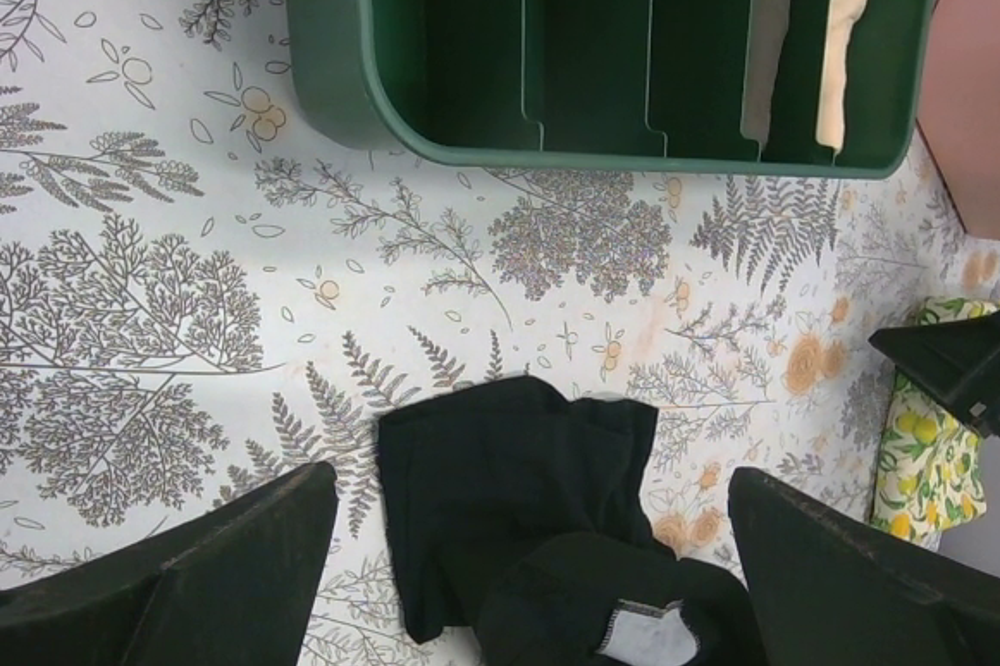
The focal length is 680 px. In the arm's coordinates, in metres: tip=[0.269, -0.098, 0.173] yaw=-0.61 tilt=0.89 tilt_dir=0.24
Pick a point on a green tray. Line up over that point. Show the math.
Green tray: pixel (582, 73)
Going straight down, the gripper lands at: (287, 367)
Offset right in the picture ≈ 0.117 m
Offset up in the picture ≈ 0.116 m
Picture right, in the arm's axes = (cos(yaw), sin(yaw)) = (cos(-0.61), sin(-0.61)) = (0.820, -0.573)
Picture up, in the arm's axes = (-sin(yaw), cos(yaw)) = (0.573, 0.820)
Move = offset right × picture right + offset up × picture up = 0.117 × (0.820, -0.573) + 0.116 × (0.573, 0.820) = (0.162, 0.028) m
Target = tip + move = (0.269, -0.098) + (0.162, 0.028) = (0.431, -0.070) m
Length of the move = √(0.162² + 0.028²) = 0.164 m
Lined up already (within 0.02 m)? 0.164 ≥ 0.02, so no
